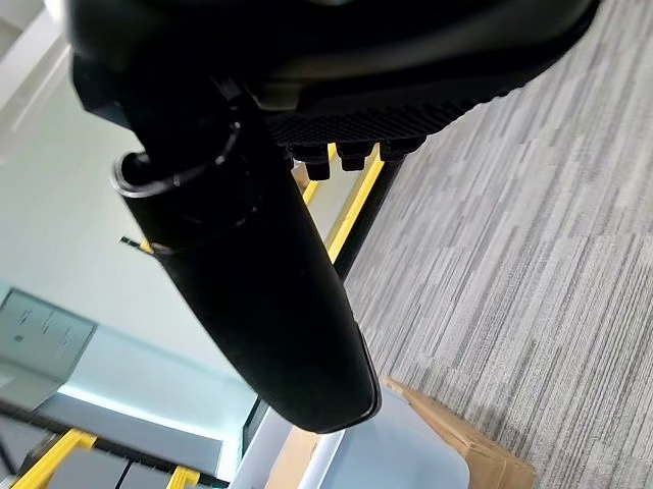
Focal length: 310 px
What's farther from the viewpoint: point (300, 128) or point (503, 201)?
Point (503, 201)
Point (598, 404) — depth (millimetres)? A rough figure will do.
Around 541 millimetres
Which one is closer up, point (560, 426) or point (316, 460)?
Point (316, 460)
Depth of point (264, 450) from the viewer (millimetres)? A rough figure will do.
Around 724 millimetres
Please tell me the depth of point (510, 144) as seen from the camera. Report lengths in millimetres. A rough figure will do.
Around 1194 millimetres
